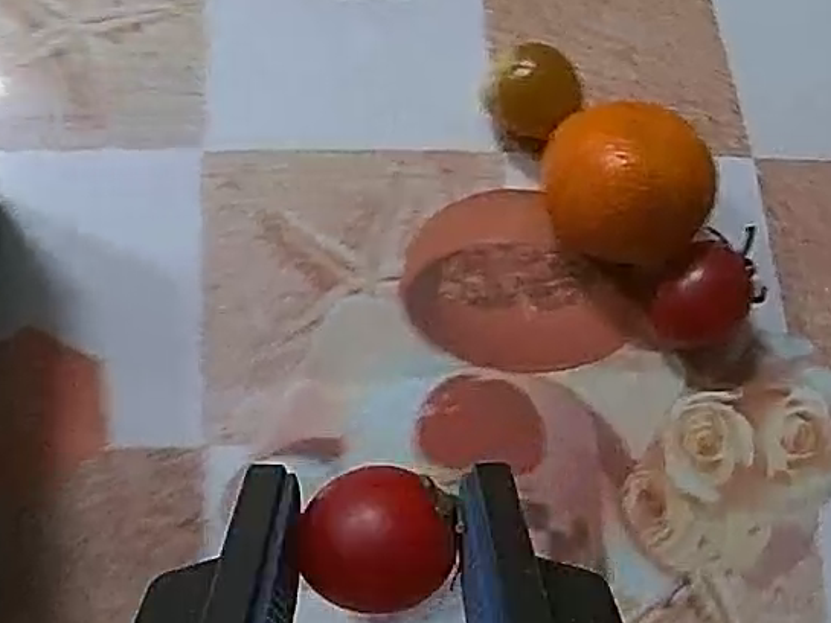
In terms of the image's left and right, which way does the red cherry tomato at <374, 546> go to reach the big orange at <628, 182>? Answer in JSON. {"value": "right"}
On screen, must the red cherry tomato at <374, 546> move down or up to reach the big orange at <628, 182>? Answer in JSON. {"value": "up"}
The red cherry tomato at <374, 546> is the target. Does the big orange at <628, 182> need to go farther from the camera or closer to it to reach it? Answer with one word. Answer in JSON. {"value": "closer"}
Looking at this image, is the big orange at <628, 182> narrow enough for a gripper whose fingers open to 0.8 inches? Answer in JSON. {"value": false}
